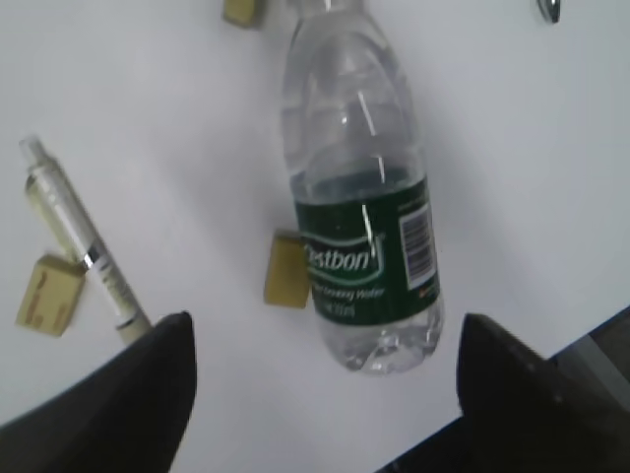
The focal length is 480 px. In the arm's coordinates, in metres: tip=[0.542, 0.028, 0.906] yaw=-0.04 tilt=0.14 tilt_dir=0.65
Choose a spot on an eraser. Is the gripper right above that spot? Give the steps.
Eraser: at (46, 309)
Going straight down, the gripper lands at: (299, 237)
Error right in the picture ≈ -0.115 m
Error up in the picture ≈ -0.041 m
Picture right, in the arm's axes = (cos(yaw), sin(yaw)) = (cos(-0.04), sin(-0.04)) = (0.999, -0.040)
Picture up, in the arm's axes = (-sin(yaw), cos(yaw)) = (0.040, 0.999)
Move = error right × picture right + error up × picture up = -0.115 × (0.999, -0.040) + (-0.041) × (0.040, 0.999) = (-0.117, -0.036) m
New position = tip + move = (0.542, 0.028) + (-0.117, -0.036) = (0.425, -0.008) m
Length of the move = √((-0.117)² + (-0.036)²) = 0.122 m
Lined up (within 0.02 m)? 0.122 ≥ 0.02, so no
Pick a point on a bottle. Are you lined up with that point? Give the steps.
Bottle: at (355, 165)
Going straight down, the gripper lands at: (299, 237)
Error right in the picture ≈ 0.022 m
Error up in the picture ≈ 0.033 m
Picture right, in the arm's axes = (cos(yaw), sin(yaw)) = (cos(-0.04), sin(-0.04)) = (0.999, -0.040)
Picture up, in the arm's axes = (-sin(yaw), cos(yaw)) = (0.040, 0.999)
Move = error right × picture right + error up × picture up = 0.022 × (0.999, -0.040) + 0.033 × (0.040, 0.999) = (0.023, 0.032) m
New position = tip + move = (0.542, 0.028) + (0.023, 0.032) = (0.565, 0.060) m
Length of the move = √(0.023² + 0.032²) = 0.039 m
Lined up (within 0.02 m)? 0.039 ≥ 0.02, so no
